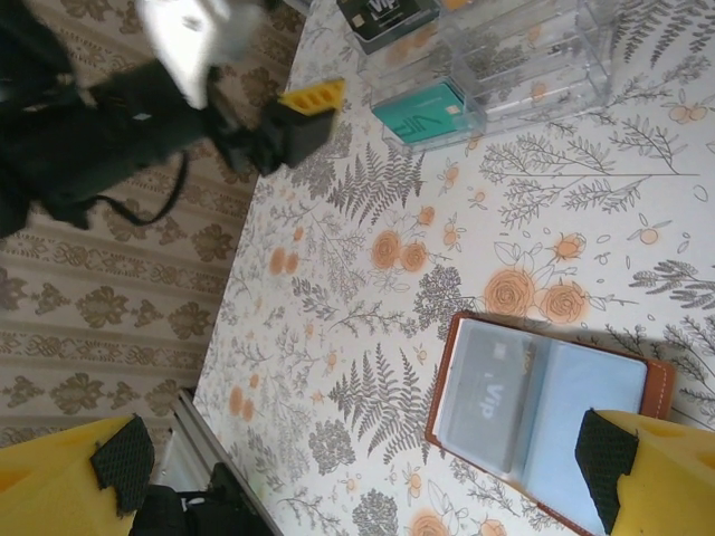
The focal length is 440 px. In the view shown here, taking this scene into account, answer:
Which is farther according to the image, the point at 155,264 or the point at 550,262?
the point at 155,264

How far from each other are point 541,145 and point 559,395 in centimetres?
18.3

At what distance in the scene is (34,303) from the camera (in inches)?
24.18

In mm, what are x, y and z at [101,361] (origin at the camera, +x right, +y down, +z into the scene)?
(-409, 147, 681)

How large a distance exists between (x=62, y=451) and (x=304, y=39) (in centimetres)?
74.2

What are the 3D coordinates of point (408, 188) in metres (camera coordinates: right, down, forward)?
(0.047, -0.078, 0.431)

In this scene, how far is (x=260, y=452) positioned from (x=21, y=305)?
15.81 inches

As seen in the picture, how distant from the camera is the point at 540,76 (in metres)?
0.343

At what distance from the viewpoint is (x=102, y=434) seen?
0.080 m

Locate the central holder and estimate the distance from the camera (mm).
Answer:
(661, 379), 222 mm

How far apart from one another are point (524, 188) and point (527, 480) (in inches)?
8.02

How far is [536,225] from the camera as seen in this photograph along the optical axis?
317mm

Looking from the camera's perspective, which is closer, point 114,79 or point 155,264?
point 114,79

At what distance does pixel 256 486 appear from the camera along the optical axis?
51.8 centimetres

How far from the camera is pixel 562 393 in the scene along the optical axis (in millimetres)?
263

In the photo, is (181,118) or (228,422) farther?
(228,422)

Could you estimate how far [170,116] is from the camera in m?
0.261

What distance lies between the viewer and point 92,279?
0.653 metres
